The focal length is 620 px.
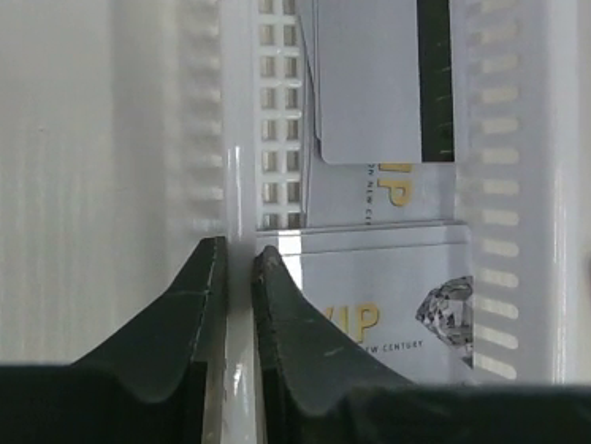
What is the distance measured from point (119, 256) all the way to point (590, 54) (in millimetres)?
186

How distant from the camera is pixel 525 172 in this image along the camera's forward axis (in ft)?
0.731

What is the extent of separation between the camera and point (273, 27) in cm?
18.1

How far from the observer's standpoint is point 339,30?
0.188m

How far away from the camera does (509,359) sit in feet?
0.732

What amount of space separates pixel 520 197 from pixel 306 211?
0.082 m

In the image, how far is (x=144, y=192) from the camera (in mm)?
173

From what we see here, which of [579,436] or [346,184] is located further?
[346,184]

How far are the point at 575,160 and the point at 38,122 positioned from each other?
187 mm

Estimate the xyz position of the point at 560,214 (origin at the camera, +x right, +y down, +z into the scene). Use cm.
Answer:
(9.4, -0.3, 23.0)

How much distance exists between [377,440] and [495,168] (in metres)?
0.200

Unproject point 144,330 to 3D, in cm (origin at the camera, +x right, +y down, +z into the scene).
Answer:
(-2.2, 1.6, 9.1)

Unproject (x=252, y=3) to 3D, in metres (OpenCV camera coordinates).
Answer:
(-0.012, -0.063, 0.175)

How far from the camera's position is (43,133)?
0.526ft

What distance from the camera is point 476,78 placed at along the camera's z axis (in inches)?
8.51

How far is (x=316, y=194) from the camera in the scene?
7.51 inches

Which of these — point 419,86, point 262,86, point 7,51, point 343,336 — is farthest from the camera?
point 419,86

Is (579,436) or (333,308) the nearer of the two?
(579,436)

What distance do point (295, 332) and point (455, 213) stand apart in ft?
0.448

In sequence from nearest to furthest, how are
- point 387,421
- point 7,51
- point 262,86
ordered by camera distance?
point 387,421 → point 7,51 → point 262,86

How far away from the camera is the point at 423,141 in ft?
0.677

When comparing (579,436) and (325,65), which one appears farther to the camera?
(325,65)
